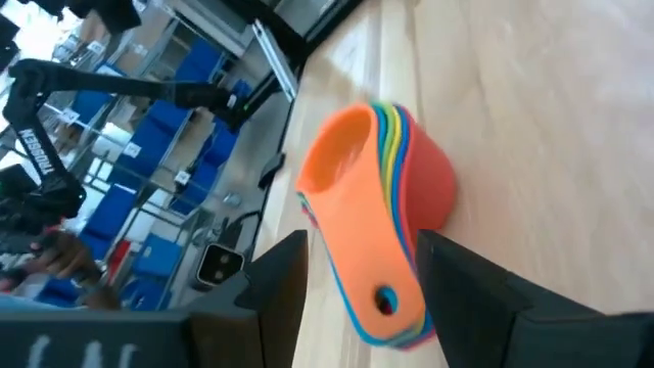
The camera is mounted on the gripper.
does the spot at column 414, row 271 sit further than 290 mm away from the lens
Answer: no
Out of the spot at column 511, row 278 and the spot at column 176, row 213, which one is the farther away?
Answer: the spot at column 176, row 213
Does the spot at column 136, row 41 or the spot at column 557, row 227 sit farther from the camera?
Answer: the spot at column 136, row 41
